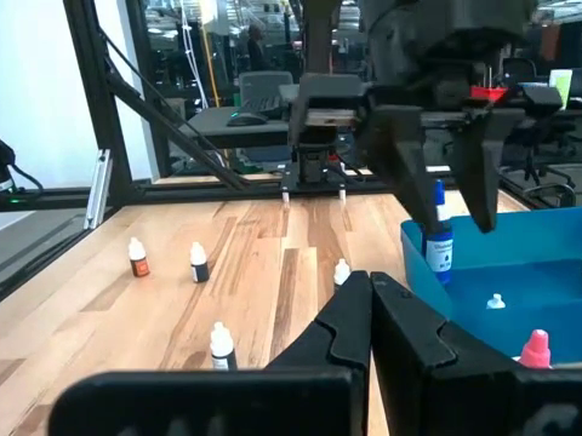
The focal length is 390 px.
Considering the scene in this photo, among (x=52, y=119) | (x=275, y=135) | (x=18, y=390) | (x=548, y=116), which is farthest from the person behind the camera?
(x=52, y=119)

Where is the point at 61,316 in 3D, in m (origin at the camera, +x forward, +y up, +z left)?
(0.442, -0.106, 0.243)

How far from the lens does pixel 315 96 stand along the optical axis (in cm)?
21.7

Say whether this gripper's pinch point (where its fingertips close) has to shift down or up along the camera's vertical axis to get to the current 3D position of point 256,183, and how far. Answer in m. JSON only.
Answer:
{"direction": "up", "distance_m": 0.088}

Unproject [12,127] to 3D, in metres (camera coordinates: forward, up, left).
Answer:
(2.397, 0.515, 1.577)

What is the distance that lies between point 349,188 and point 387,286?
0.679 m

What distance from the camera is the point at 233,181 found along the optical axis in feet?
2.580

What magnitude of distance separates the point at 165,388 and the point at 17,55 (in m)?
2.962

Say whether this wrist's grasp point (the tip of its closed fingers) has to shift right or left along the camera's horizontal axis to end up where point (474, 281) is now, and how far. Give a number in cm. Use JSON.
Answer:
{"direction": "right", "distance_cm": 19.2}

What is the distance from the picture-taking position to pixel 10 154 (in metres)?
0.741

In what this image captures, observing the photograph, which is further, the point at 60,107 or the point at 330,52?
the point at 60,107

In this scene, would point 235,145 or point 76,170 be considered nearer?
point 235,145

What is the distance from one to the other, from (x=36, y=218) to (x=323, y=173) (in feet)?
2.054

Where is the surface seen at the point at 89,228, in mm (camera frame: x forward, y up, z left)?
(679, -17, 329)

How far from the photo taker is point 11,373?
36.5 centimetres

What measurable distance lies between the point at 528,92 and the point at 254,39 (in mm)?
3562

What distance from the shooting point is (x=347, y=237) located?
57.6 centimetres

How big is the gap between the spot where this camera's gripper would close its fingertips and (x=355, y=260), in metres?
0.409

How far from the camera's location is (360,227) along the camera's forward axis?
0.611 meters

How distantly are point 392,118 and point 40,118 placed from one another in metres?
2.820

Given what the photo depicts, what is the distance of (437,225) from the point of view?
0.744 ft

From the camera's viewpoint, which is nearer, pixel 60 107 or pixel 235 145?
pixel 235 145

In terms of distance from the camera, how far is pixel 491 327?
0.982ft

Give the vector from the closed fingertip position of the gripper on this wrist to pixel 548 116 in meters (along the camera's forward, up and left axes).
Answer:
(0.156, 0.092, -0.163)

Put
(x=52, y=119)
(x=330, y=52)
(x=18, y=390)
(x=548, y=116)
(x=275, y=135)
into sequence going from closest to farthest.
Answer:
1. (x=548, y=116)
2. (x=18, y=390)
3. (x=330, y=52)
4. (x=275, y=135)
5. (x=52, y=119)

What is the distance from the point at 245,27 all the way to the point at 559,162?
317.8 cm

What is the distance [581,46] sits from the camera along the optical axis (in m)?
3.163
